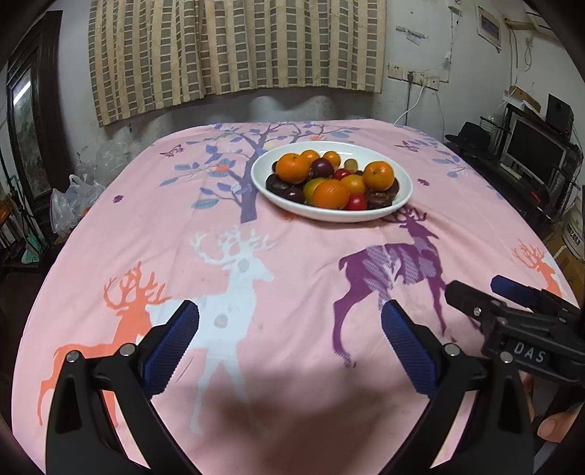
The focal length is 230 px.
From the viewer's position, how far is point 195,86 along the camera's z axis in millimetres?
668

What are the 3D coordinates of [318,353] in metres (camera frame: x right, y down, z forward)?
(0.024, 0.093, 0.168)

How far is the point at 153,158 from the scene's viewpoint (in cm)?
45.9

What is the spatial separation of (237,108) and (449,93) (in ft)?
3.944

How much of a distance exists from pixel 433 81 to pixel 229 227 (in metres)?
1.340

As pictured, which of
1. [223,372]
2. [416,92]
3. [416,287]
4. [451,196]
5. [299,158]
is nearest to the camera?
[223,372]

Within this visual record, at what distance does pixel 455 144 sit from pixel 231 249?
132.0 cm

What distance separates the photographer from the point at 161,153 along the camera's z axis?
0.479m

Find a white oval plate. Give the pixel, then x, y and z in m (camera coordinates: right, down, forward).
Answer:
(380,214), at (0.110, -0.032, 0.254)

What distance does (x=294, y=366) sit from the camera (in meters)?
0.160

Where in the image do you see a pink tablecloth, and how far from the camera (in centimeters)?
[311,256], 24.2 centimeters

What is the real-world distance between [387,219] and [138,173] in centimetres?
50.7

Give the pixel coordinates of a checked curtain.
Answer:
(234,48)

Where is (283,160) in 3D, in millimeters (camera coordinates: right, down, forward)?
(-8, -107, 288)

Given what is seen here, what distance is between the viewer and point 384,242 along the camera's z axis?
249mm

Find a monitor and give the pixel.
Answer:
(534, 150)

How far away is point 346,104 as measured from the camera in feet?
3.108

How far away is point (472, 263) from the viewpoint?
22.7 centimetres

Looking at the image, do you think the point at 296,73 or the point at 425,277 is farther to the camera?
the point at 296,73

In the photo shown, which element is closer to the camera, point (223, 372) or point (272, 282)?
point (223, 372)

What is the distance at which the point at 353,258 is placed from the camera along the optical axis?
0.785 feet
